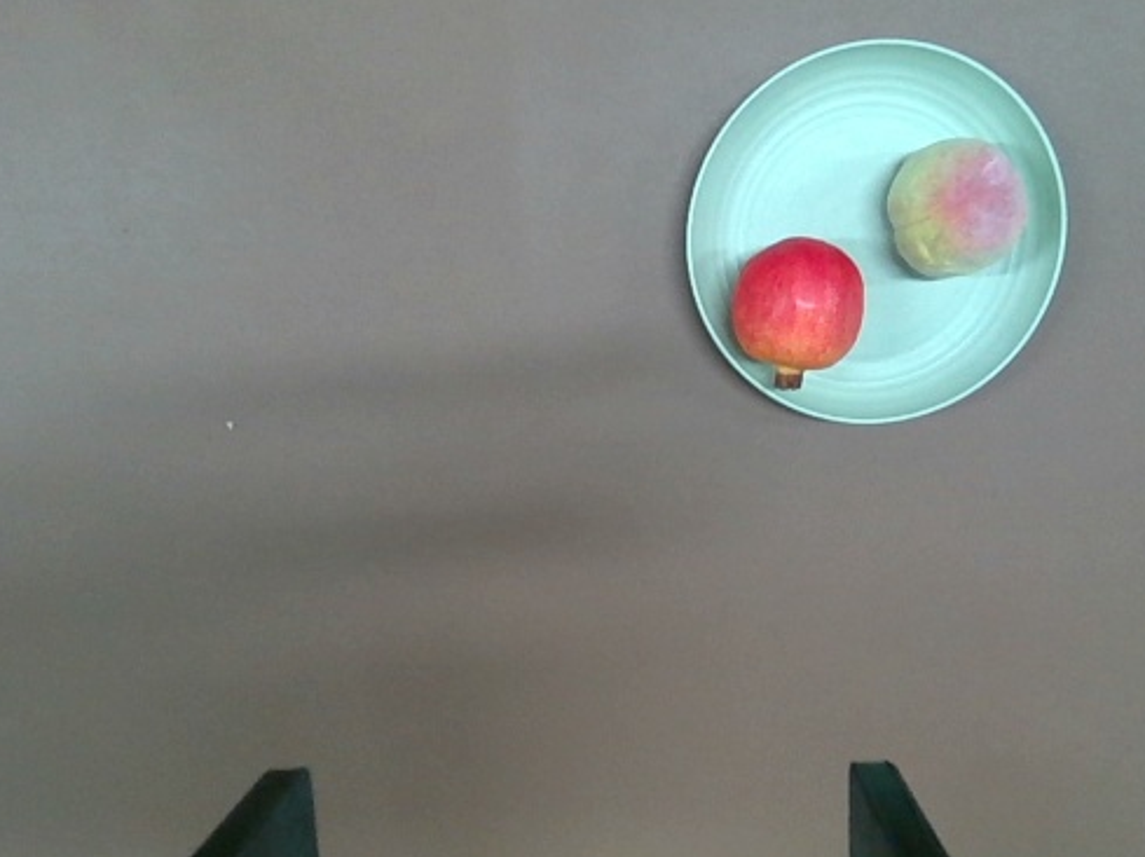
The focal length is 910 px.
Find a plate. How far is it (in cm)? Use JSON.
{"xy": [806, 158], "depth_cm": 54.5}
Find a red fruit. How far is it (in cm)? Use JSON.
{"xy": [801, 293], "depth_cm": 50.2}
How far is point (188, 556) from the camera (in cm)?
63.4
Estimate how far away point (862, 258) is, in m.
0.558
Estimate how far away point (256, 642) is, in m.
0.648
